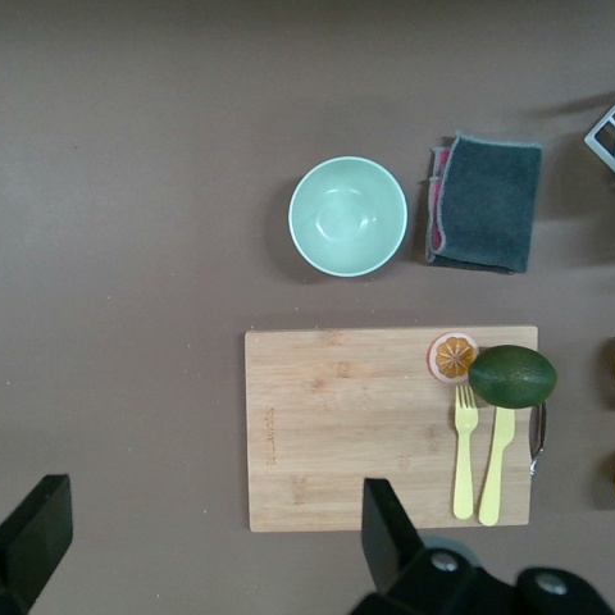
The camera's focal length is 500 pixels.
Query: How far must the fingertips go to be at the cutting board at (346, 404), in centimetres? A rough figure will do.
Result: It measures 42 centimetres.
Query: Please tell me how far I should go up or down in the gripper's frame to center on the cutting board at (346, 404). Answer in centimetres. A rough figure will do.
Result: It's 9 centimetres down.
